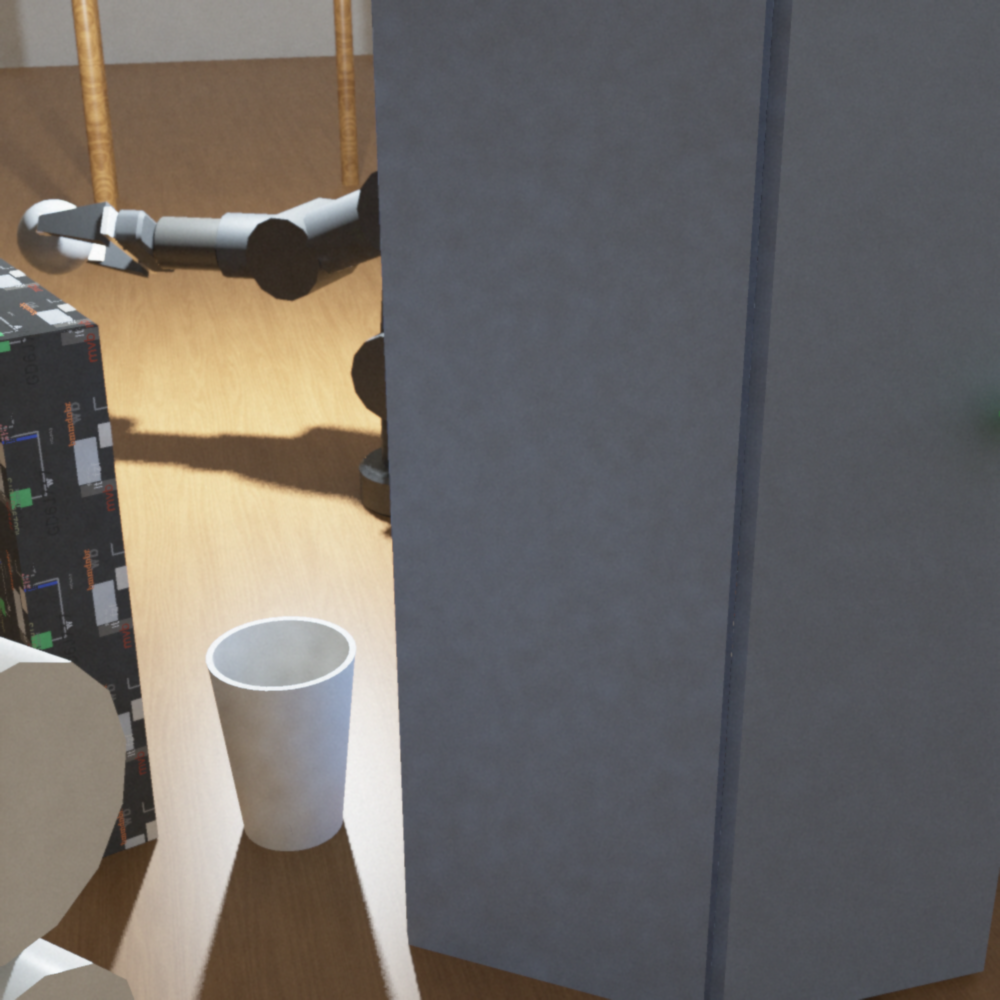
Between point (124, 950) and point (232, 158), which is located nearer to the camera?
point (124, 950)

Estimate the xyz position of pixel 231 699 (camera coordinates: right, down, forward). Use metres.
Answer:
(-0.139, 0.104, 0.778)

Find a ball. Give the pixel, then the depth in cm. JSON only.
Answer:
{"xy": [49, 247], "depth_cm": 128.7}

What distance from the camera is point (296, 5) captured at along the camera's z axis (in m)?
3.84

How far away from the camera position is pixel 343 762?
0.82 m

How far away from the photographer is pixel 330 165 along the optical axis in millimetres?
2573

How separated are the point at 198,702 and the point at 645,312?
504 mm

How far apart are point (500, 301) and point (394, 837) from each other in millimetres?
360

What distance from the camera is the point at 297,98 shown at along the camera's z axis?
10.674 feet

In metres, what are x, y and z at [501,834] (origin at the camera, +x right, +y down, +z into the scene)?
(0.001, 0.157, 0.702)

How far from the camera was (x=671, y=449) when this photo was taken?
594mm

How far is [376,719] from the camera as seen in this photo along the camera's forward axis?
0.94 meters

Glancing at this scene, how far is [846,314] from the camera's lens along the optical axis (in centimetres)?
56.3

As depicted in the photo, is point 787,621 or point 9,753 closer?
point 9,753

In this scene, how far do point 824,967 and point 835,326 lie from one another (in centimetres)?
31.2

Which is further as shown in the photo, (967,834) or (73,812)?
(967,834)

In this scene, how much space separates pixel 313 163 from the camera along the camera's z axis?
2.59 m

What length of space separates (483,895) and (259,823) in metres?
0.16
